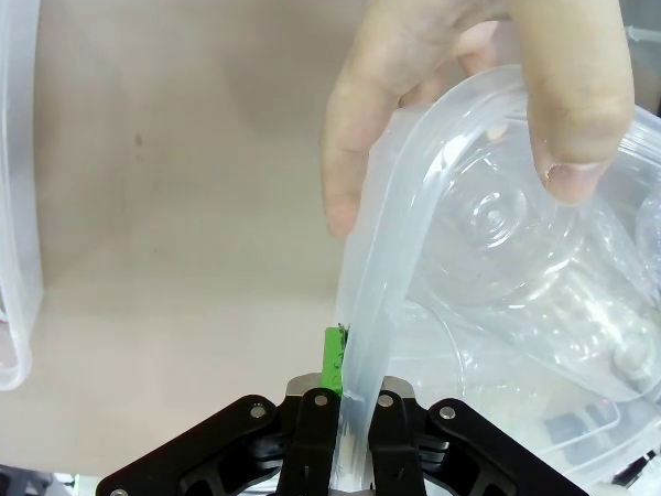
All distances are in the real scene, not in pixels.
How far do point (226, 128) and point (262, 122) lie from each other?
2.9 cm

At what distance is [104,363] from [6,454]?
0.23 m

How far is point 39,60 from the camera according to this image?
0.689ft

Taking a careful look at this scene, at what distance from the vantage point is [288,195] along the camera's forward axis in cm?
33.3

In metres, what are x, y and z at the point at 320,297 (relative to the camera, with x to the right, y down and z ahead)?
(-0.010, 0.048, 0.390)

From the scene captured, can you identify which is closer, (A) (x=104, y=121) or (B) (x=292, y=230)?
(A) (x=104, y=121)

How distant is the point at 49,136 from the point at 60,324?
16.8 cm

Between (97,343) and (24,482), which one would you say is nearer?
(97,343)

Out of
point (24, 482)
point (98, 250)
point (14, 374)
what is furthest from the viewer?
point (24, 482)

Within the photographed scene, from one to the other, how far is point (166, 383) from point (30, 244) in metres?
0.20

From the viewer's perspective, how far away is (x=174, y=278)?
1.063 feet

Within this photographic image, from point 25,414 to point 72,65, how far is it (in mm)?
357

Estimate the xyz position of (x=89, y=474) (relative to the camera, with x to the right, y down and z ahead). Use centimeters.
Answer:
(-30.2, 28.4, 38.1)

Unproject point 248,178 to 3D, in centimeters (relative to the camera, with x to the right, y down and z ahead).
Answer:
(-6.6, -5.6, 31.3)

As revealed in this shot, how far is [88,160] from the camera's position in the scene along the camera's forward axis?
0.26 meters

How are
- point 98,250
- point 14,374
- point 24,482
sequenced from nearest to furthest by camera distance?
point 14,374, point 98,250, point 24,482

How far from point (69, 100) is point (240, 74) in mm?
130

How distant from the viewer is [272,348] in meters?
0.39

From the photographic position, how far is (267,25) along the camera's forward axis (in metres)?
0.27

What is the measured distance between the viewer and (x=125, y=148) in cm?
26.5

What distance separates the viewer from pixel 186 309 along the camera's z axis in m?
0.34

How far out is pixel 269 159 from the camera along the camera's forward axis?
1.026 feet
